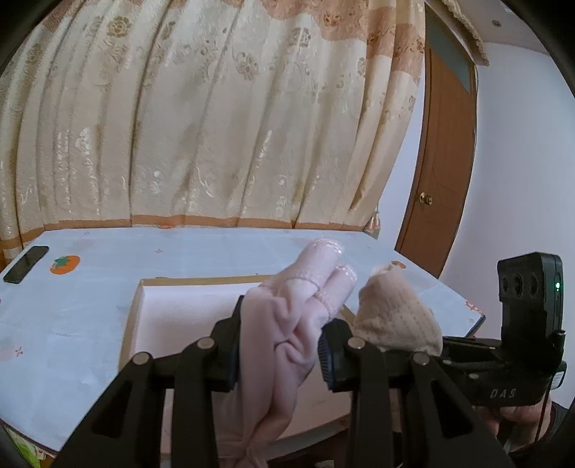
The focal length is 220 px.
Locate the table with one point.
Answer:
(72, 323)

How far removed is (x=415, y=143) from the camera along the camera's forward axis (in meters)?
0.844

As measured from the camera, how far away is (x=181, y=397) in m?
0.049

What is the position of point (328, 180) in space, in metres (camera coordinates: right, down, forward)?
(0.152, -0.210, 0.675)

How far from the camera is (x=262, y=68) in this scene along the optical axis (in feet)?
1.542

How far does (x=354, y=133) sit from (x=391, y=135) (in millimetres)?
187

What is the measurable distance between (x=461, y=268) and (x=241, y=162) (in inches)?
72.43

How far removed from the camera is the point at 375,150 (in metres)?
0.678

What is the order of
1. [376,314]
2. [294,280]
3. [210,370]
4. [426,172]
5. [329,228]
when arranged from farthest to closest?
[426,172], [329,228], [376,314], [294,280], [210,370]

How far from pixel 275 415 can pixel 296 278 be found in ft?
0.201

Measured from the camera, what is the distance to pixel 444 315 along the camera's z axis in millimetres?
371

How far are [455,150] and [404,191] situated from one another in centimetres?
62.8

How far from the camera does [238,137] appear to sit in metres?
0.535

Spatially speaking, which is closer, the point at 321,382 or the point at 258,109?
the point at 321,382

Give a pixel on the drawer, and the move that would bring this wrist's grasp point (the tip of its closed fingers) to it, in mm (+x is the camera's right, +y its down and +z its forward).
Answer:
[187,310], offset (-139, 60, 166)

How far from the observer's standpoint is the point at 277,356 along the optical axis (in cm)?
7.9

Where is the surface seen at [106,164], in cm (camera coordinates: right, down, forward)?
(-45.2, -21.1, 40.5)

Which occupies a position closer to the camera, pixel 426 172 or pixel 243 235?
pixel 243 235

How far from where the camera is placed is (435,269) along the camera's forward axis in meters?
1.448
